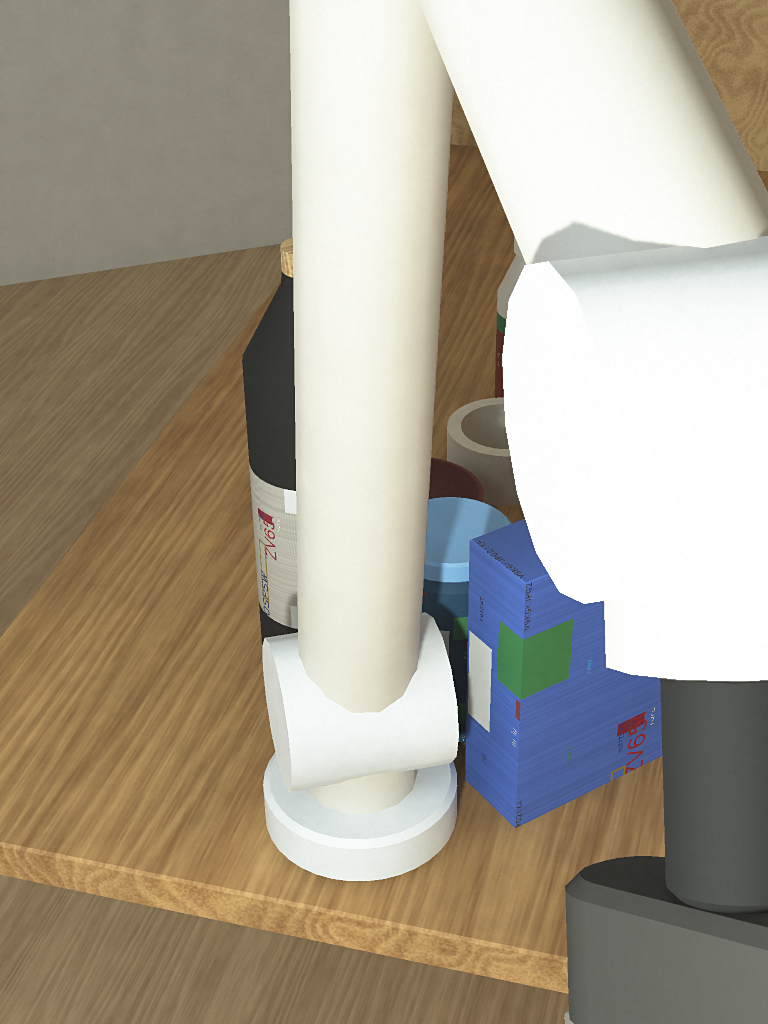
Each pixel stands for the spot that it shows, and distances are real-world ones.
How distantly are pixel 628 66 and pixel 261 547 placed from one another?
2.268 feet

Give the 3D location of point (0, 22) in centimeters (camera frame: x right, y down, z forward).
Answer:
(-81.2, -103.7, 338.4)

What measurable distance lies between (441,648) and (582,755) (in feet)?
0.449

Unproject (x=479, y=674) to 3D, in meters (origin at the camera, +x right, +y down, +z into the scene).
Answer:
(0.059, 0.100, 0.985)

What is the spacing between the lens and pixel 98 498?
2.912m

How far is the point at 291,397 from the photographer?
101.9cm

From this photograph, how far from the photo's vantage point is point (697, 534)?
0.403 meters

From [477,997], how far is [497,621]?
1133 millimetres

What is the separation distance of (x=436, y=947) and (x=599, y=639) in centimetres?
20.7

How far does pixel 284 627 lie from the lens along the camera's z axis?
1126 mm

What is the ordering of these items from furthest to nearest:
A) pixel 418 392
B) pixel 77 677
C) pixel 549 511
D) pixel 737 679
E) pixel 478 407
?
pixel 478 407 → pixel 77 677 → pixel 418 392 → pixel 549 511 → pixel 737 679

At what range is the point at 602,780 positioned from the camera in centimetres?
103.8

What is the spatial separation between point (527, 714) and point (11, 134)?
287.1 cm

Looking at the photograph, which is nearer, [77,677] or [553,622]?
[553,622]

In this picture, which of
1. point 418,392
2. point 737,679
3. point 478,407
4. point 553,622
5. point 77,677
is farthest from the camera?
point 478,407

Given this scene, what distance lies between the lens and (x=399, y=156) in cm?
68.0

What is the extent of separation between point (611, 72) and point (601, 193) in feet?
0.126

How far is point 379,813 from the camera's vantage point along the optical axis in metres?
0.972

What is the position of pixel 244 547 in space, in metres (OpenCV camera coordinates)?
(-0.112, 0.028, 1.278)

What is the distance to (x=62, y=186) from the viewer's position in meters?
3.613

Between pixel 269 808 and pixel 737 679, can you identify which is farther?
pixel 269 808

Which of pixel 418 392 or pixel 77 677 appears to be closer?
pixel 418 392

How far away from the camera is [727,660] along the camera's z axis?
40.9cm
